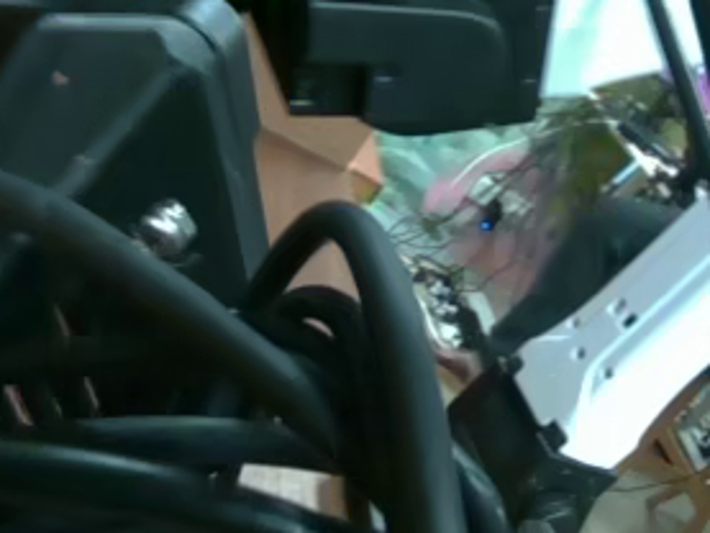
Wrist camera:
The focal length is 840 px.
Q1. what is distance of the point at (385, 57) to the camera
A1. 20.2 centimetres

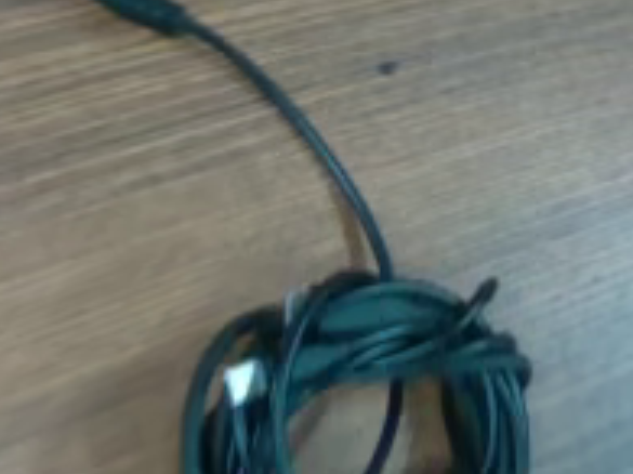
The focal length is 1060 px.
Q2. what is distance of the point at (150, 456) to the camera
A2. 25.3 centimetres

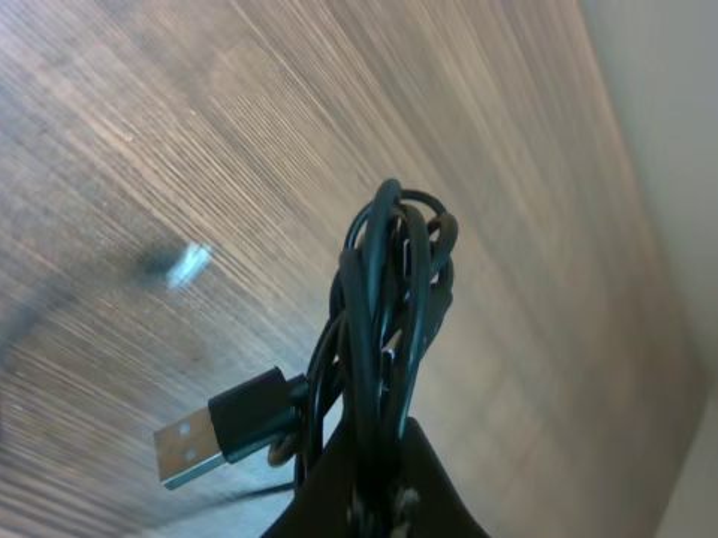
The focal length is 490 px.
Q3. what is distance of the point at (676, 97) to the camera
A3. 44.5 centimetres

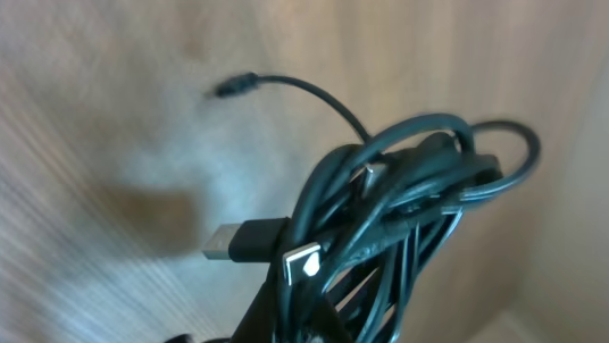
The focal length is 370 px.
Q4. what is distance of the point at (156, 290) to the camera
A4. 27.0 centimetres

